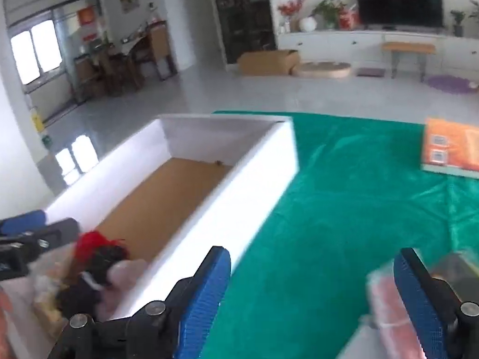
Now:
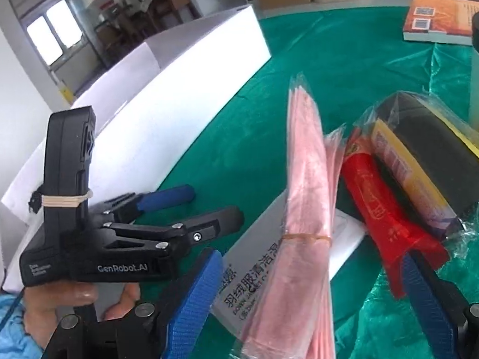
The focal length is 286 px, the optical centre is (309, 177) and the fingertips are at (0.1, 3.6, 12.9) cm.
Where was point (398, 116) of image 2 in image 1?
[456, 277]
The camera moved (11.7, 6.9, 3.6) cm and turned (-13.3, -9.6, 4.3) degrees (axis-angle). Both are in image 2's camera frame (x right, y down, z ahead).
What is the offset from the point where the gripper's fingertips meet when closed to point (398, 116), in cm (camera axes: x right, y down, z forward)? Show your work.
Same point in image 1: (456, 277)
Lens distortion: too large to triangulate
Depth by eye: about 17.6 cm
Right of the camera: about 5.8 cm
Down from the camera: about -3.9 cm
From the fingertips = (right, down, depth) - fingertips = (5.8, -3.9, 17.6) - (0.1, 3.6, 12.9) = (5.7, -7.5, 4.7) cm
Between the fingers? no
